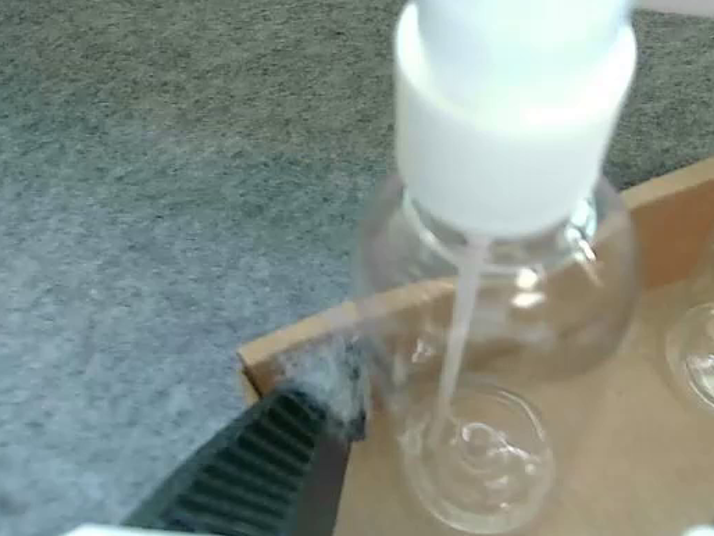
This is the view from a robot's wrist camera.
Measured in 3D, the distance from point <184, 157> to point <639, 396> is 17.2 centimeters.
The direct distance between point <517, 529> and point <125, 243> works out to 15.0 centimeters.
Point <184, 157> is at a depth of 23.4 centimeters.
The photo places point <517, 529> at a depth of 14.2 centimeters.
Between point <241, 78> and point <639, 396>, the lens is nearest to point <639, 396>.
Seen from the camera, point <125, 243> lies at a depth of 21.3 centimeters.
